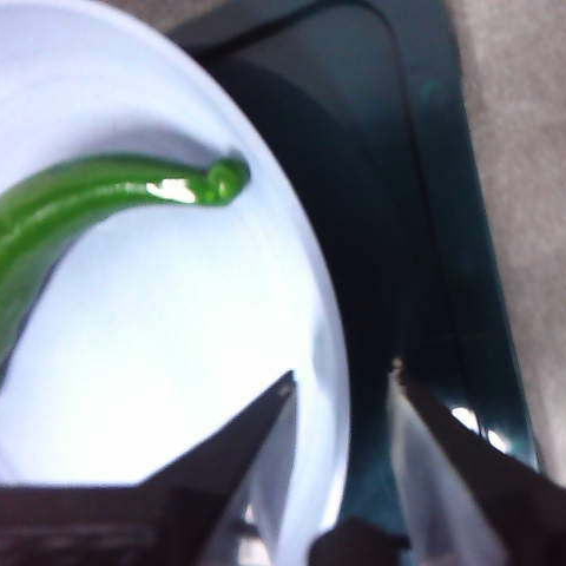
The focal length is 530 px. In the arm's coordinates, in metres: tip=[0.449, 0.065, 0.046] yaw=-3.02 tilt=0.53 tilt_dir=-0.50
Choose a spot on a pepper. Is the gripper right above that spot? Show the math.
Pepper: at (11, 247)
Where the gripper would land: (348, 409)
Offset right in the image ≈ -0.098 m
Offset up in the image ≈ 0.036 m
Image right, in the arm's axes = (cos(yaw), sin(yaw)) = (cos(-3.02), sin(-3.02)) = (-0.993, -0.121)
Image up, in the arm's axes = (-sin(yaw), cos(yaw)) = (0.121, -0.993)
Move = offset right × image right + offset up × image up = -0.098 × (-0.993, -0.121) + 0.036 × (0.121, -0.993) = (0.102, -0.024) m
New position = tip + move = (0.449, 0.065) + (0.102, -0.024) = (0.551, 0.041) m
Length of the move = √(0.102² + (-0.024)²) = 0.105 m
Lined up (within 0.02 m)? 0.105 ≥ 0.02, so no
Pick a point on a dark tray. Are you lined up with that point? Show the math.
Dark tray: at (347, 85)
Where the gripper would land: (348, 409)
Offset right in the image ≈ -0.008 m
Offset up in the image ≈ 0.078 m
Image right, in the arm's axes = (cos(yaw), sin(yaw)) = (cos(-3.02), sin(-3.02)) = (-0.993, -0.121)
Image up, in the arm's axes = (-sin(yaw), cos(yaw)) = (0.121, -0.993)
Move = offset right × image right + offset up × image up = -0.008 × (-0.993, -0.121) + 0.078 × (0.121, -0.993) = (0.017, -0.076) m
New position = tip + move = (0.449, 0.065) + (0.017, -0.076) = (0.466, -0.011) m
Length of the move = √(0.017² + (-0.076)²) = 0.078 m
Lined up (within 0.02 m)? 0.078 ≥ 0.02, so no
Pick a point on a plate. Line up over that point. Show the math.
Plate: at (173, 311)
Where the gripper would land: (348, 409)
Offset right in the image ≈ -0.064 m
Offset up in the image ≈ 0.017 m
Image right, in the arm's axes = (cos(yaw), sin(yaw)) = (cos(-3.02), sin(-3.02)) = (-0.993, -0.121)
Image up, in the arm's axes = (-sin(yaw), cos(yaw)) = (0.121, -0.993)
Move = offset right × image right + offset up × image up = -0.064 × (-0.993, -0.121) + 0.017 × (0.121, -0.993) = (0.066, -0.009) m
New position = tip + move = (0.449, 0.065) + (0.066, -0.009) = (0.515, 0.056) m
Length of the move = √(0.066² + (-0.009)²) = 0.067 m
Already lined up (within 0.02 m)? 0.067 ≥ 0.02, so no
